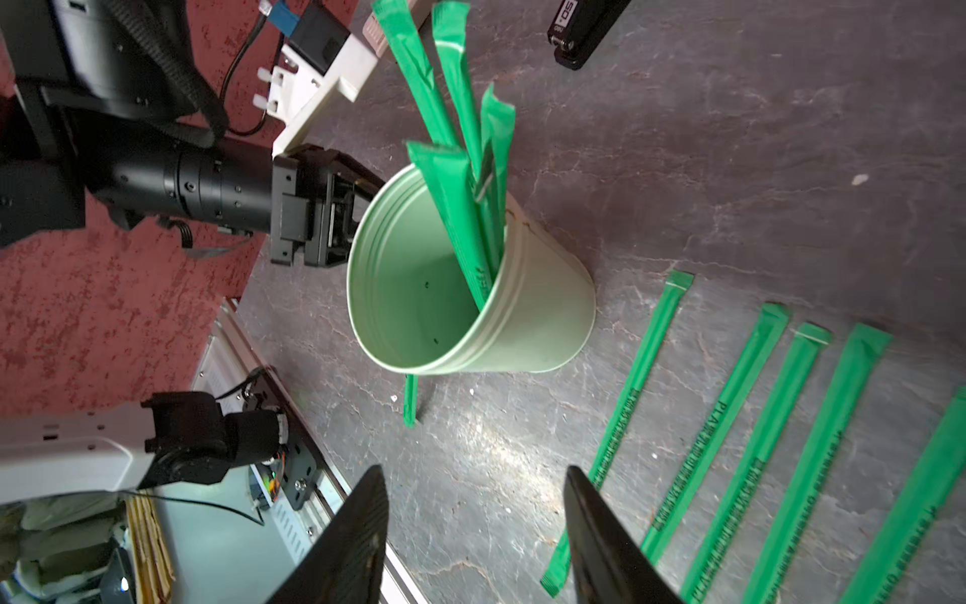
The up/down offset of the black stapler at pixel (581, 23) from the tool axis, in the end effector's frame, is 15 cm up.
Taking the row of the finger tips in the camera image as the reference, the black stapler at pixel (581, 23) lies above it.
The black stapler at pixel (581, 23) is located 34 cm from the end effector's fingertips.
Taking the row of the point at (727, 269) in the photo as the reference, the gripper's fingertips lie below it.
